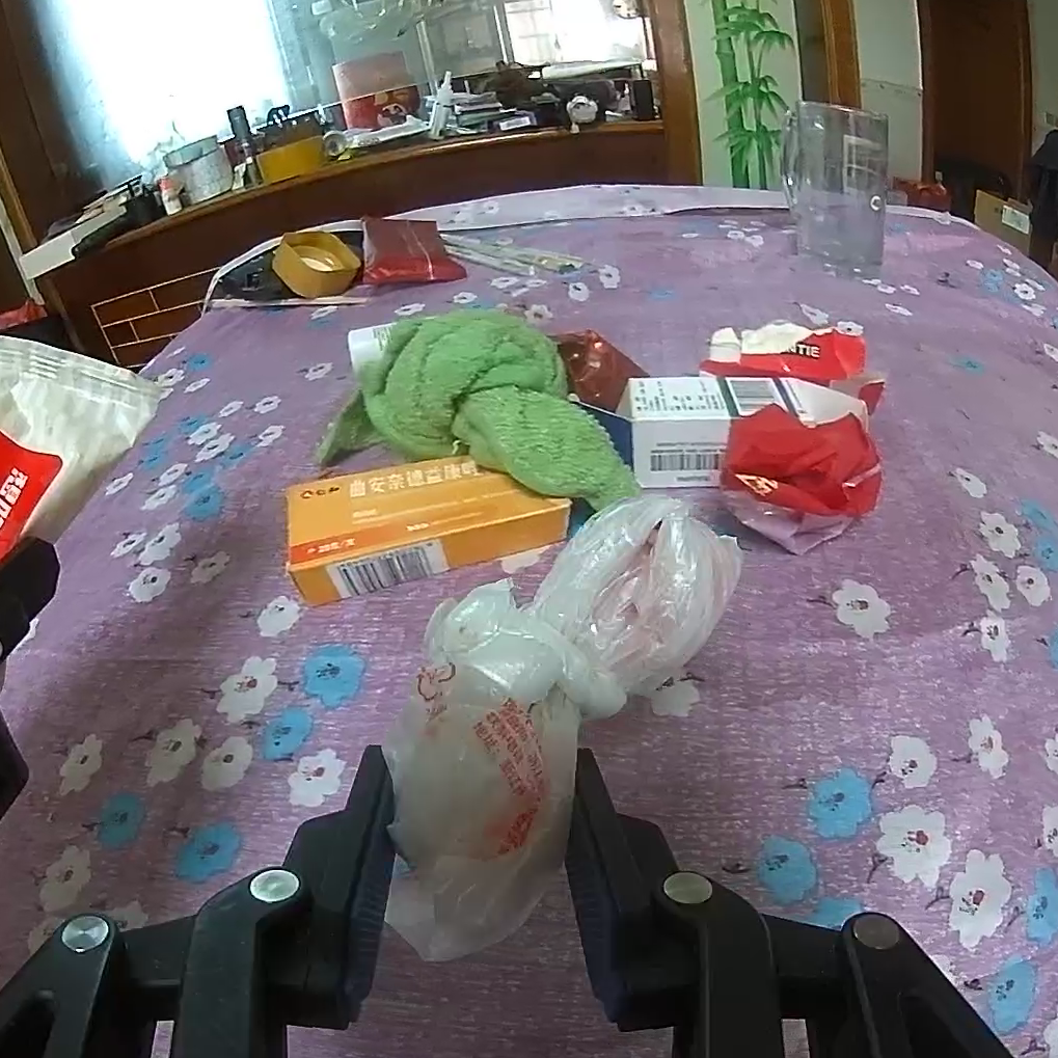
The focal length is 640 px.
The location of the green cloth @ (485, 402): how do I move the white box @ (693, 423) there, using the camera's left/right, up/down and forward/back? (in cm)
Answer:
left 8.1, then up 0.2, then back 1.0
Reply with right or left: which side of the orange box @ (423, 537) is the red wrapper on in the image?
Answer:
right
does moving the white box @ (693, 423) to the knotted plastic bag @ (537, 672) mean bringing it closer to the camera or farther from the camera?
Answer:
closer
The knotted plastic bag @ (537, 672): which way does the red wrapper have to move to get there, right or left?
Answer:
left
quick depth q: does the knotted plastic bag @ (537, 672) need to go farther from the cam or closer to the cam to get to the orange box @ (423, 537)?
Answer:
farther
